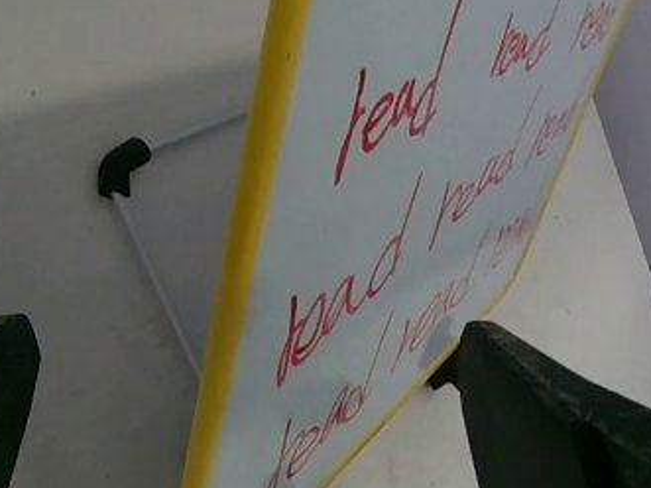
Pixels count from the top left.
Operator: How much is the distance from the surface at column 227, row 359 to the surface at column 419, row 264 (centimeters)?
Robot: 11.3 cm
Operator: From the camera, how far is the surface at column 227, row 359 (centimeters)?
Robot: 17.4 cm
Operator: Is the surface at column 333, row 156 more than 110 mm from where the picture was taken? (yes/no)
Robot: Yes
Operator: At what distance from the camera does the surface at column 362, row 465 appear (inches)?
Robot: 13.9 in
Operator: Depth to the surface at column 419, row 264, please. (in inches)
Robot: 10.7 in
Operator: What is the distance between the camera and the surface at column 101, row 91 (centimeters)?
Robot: 27.5 cm
